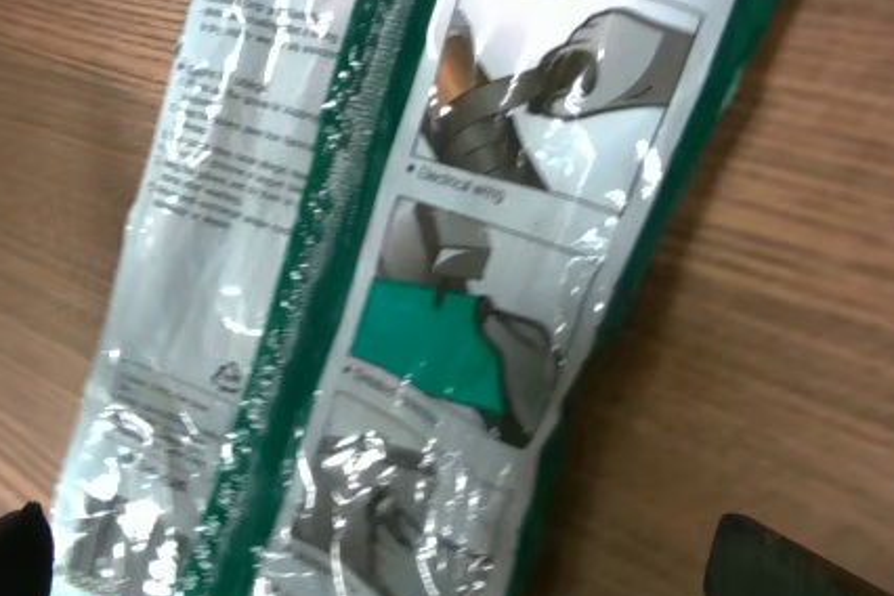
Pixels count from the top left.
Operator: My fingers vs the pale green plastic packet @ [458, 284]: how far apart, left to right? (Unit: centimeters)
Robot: 1.6 centimeters to the right, more or less.
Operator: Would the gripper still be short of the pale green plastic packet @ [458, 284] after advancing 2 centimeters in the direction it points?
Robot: Yep
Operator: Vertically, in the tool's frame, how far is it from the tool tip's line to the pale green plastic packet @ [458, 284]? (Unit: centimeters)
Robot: Looks like 1.5 centimeters up.
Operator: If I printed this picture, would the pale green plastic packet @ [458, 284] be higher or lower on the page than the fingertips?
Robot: The pale green plastic packet @ [458, 284] is higher in the picture.
